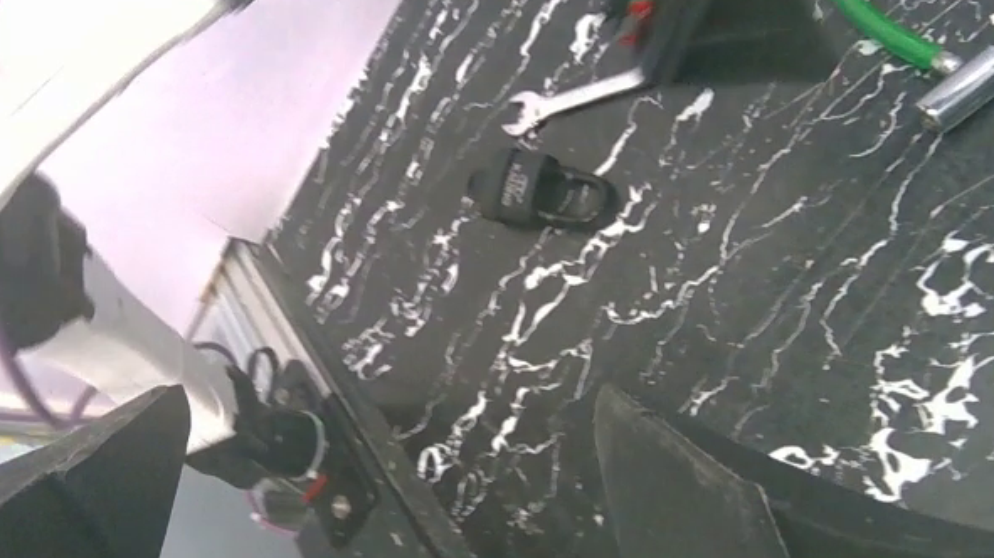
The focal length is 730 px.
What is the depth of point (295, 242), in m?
0.808
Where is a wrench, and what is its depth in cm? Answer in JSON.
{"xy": [579, 96], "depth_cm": 54.7}
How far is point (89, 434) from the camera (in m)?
0.113
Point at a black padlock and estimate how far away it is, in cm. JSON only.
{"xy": [537, 194], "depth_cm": 53.3}
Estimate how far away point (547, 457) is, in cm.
50.6
